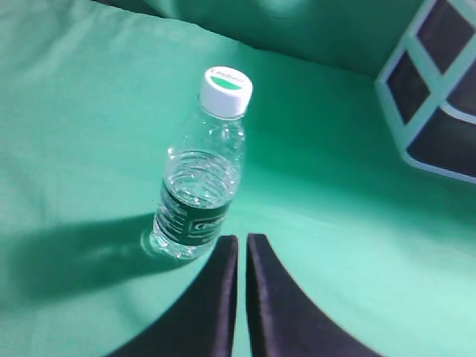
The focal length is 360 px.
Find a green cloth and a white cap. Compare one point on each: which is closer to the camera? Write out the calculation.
Green cloth: pixel (372, 232), depth ≈ 41.3 cm
White cap: pixel (227, 89), depth ≈ 22.1 cm
Comparison: 22.1 < 41.3
Closer: white cap
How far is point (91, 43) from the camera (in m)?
0.525
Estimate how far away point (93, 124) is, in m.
0.416
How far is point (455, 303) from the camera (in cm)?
37.1
